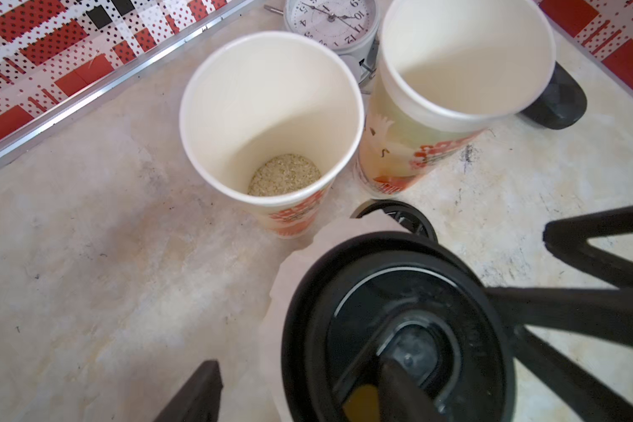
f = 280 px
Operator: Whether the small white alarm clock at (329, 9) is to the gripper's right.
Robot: yes
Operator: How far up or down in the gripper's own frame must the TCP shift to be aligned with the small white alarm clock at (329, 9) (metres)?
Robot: up by 0.135 m
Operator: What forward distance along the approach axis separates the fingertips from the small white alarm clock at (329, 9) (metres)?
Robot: 0.310 m
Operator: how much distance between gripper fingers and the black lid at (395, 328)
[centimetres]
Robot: 3.6 cm
